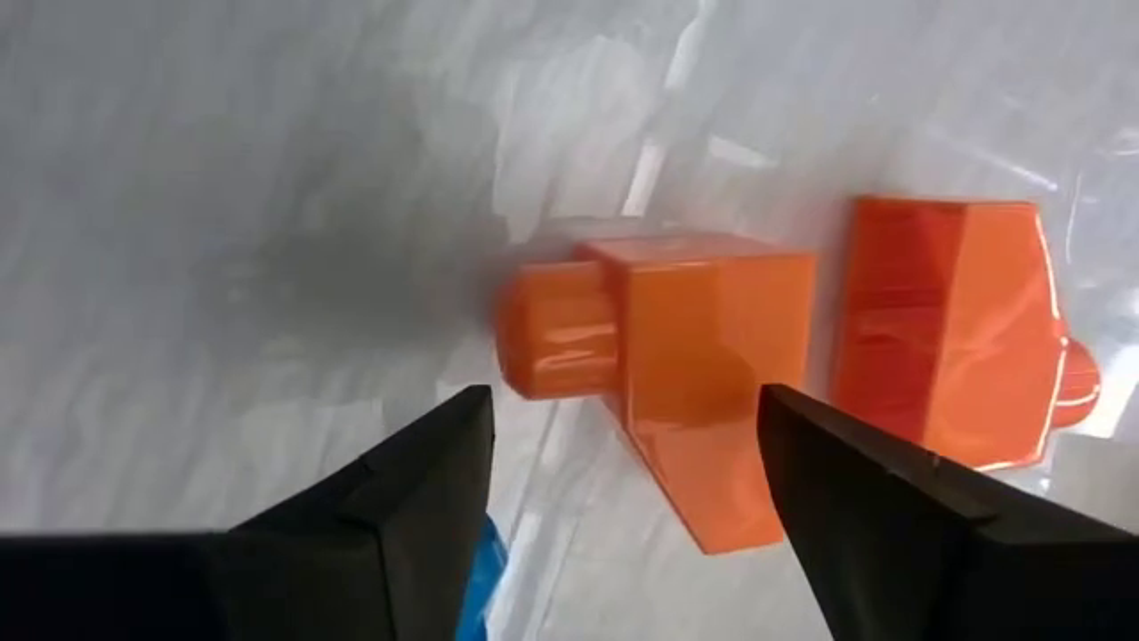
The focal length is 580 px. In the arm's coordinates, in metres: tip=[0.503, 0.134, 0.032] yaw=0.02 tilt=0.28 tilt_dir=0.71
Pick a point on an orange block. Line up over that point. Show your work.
Orange block: at (686, 364)
Spot straight below the gripper: (625, 417)
Error right in the picture ≈ 0.012 m
Error up in the picture ≈ 0.010 m
Picture right, in the arm's axes = (cos(yaw), sin(yaw)) = (cos(0.02), sin(0.02)) = (1.000, 0.020)
Picture up, in the arm's axes = (-sin(yaw), cos(yaw)) = (-0.020, 1.000)
Move = error right · picture right + error up · picture up = 0.012 · (1.000, 0.020) + 0.010 · (-0.020, 1.000) = (0.012, 0.010) m
Target = tip + move = (0.503, 0.134) + (0.012, 0.010) = (0.515, 0.144) m
Length of the move = √(0.012² + 0.010²) = 0.016 m
Lined up already (within 0.02 m)? 0.016 < 0.02, so yes
